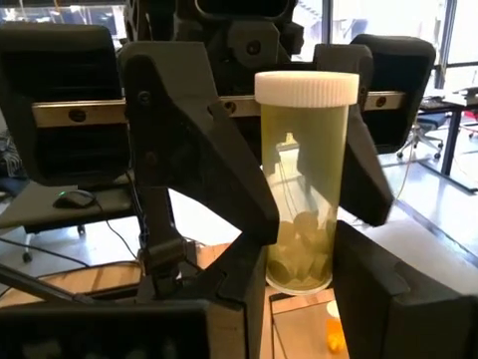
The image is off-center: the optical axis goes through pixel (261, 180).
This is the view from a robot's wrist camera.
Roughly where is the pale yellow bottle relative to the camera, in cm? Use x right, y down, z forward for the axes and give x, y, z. (0.9, -1.9, 7.5)
